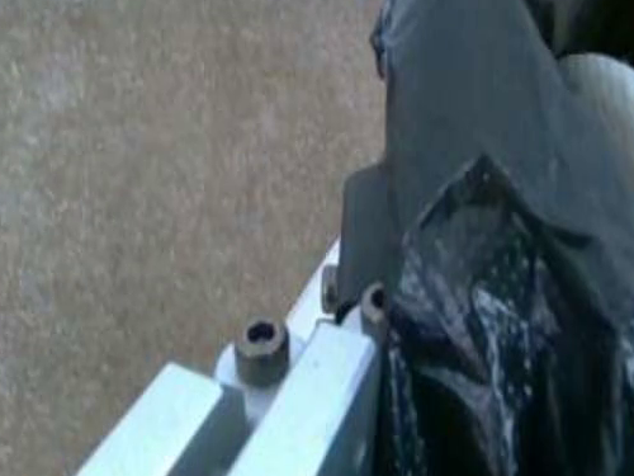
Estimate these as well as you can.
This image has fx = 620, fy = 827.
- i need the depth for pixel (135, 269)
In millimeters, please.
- Close to 445 mm.
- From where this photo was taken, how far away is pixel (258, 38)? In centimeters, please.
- About 52.7 cm.
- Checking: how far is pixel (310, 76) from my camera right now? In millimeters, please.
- Pixel (310, 76) sits about 536 mm away.
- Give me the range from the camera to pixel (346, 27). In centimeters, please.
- I'd say 56.5 cm.
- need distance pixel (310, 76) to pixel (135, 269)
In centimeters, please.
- Best guess: 19.3 cm.
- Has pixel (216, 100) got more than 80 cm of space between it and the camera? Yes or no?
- No.
